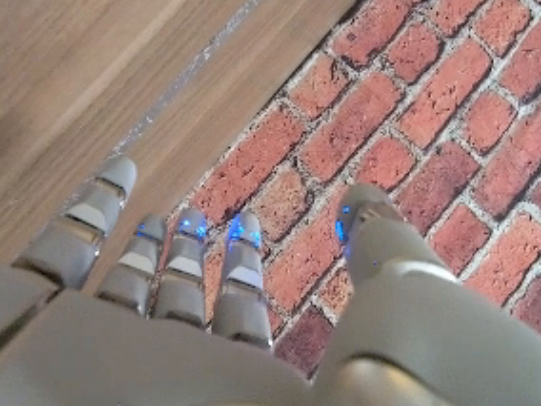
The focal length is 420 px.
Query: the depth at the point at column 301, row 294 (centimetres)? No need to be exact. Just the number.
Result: 56
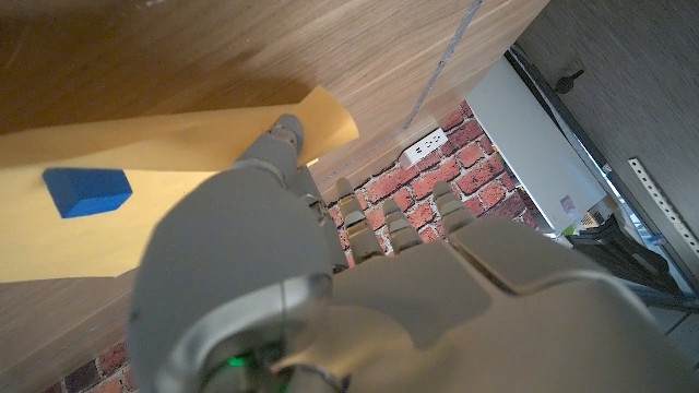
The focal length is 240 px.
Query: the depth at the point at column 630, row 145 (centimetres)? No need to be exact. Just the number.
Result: 129
